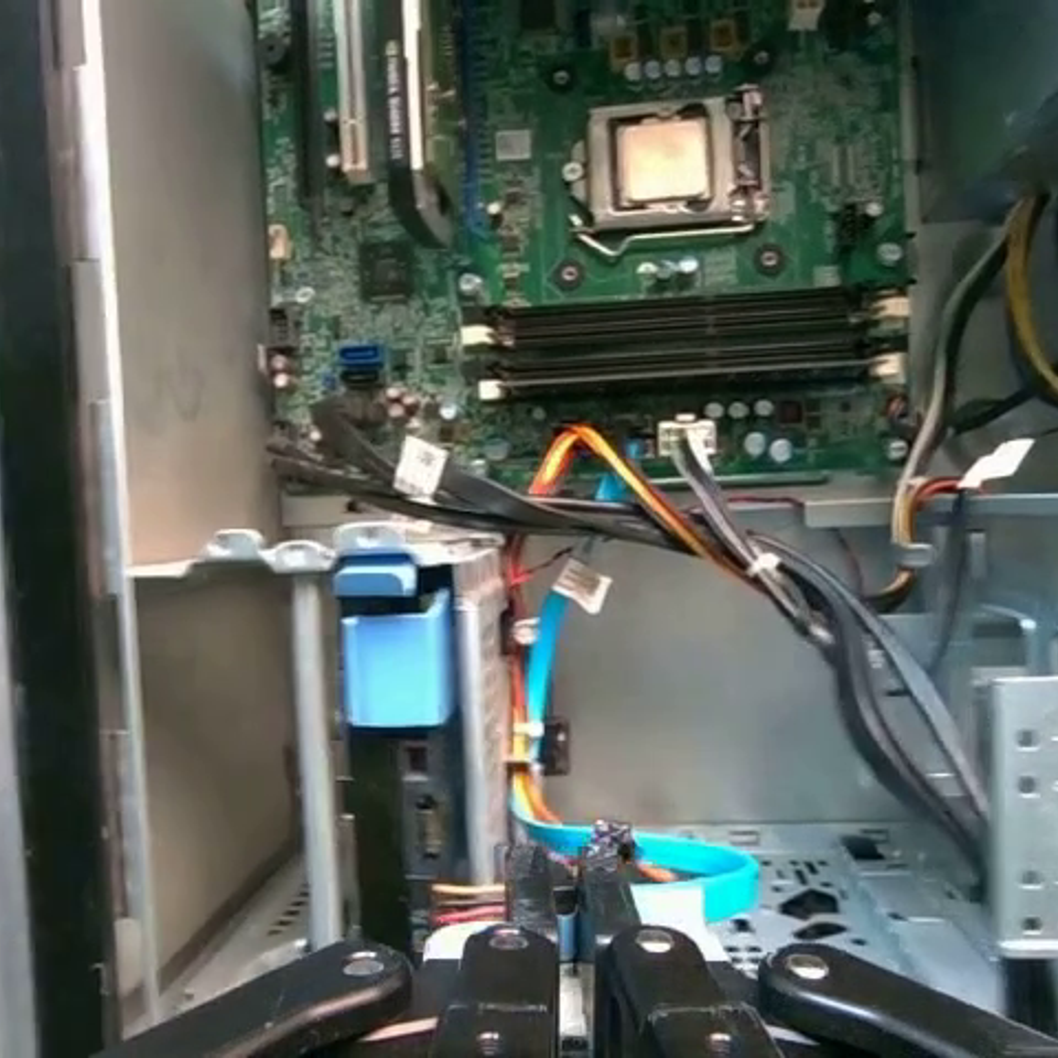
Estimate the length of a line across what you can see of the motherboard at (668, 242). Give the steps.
True span ≈ 24.2 cm
Endpoints: (270, 242), (909, 242)
Apparent span = 909 - 270 = 639 px
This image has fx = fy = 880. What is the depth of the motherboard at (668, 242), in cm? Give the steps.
Depth = focal length * true span / apparent span = 880 * 24.2 / 639 = 33.3 cm
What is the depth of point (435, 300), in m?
0.340
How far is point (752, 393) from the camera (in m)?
0.324
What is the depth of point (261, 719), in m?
0.331
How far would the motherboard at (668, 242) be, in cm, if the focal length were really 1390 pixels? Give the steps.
Depth = focal length * true span / apparent span = 1390 * 24.2 / 639 = 52.6 cm
